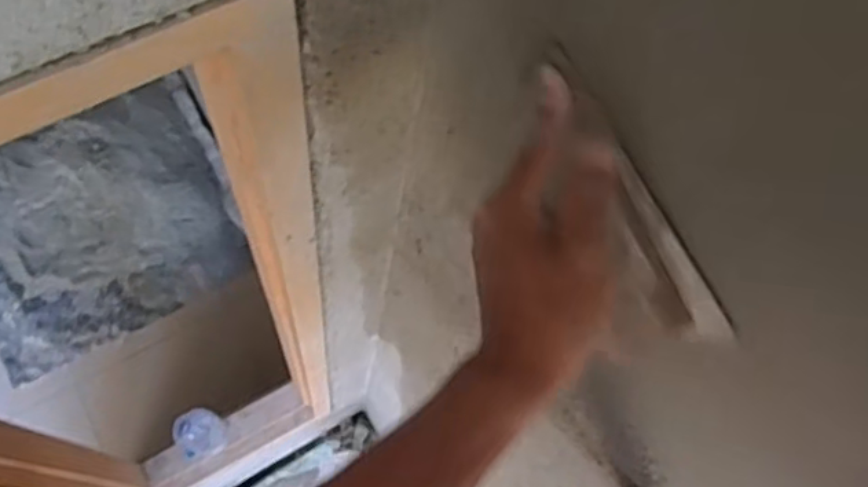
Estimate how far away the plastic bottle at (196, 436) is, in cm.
169.2
